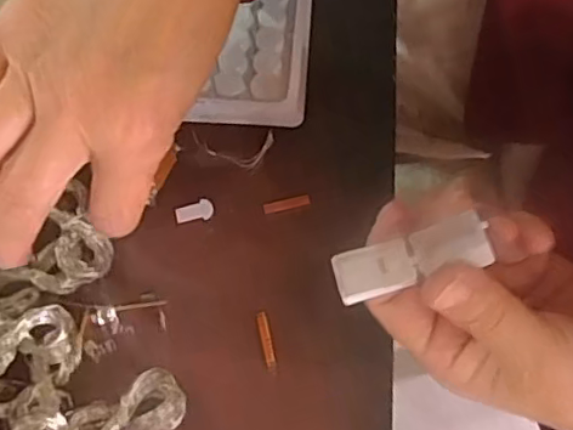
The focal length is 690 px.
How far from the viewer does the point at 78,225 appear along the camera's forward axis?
1.047 feet

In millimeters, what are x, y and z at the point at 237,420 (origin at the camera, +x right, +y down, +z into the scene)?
(-21, 91, 311)

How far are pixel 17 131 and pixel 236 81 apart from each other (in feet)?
0.34

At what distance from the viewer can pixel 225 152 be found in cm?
33.3

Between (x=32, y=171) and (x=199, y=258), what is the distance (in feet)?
0.33

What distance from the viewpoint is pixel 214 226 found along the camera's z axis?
32.8 cm

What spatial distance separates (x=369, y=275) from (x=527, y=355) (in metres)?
0.06

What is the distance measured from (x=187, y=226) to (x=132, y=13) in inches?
4.50

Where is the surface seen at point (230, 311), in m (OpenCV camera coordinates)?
(-0.025, 0.044, 0.320)

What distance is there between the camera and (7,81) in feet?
0.82

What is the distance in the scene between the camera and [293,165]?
33.1cm

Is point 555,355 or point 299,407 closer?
point 555,355

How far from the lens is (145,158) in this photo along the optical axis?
0.26 m

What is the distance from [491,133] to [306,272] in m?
0.18

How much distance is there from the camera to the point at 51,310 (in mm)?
304

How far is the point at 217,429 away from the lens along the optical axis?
31.0 cm

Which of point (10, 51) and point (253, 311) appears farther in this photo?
point (253, 311)

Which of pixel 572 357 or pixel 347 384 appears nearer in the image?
pixel 572 357

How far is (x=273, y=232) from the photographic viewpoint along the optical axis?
0.33m

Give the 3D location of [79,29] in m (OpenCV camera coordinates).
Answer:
(-0.072, -0.065, 0.246)

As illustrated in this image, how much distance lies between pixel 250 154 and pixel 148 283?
0.08 metres
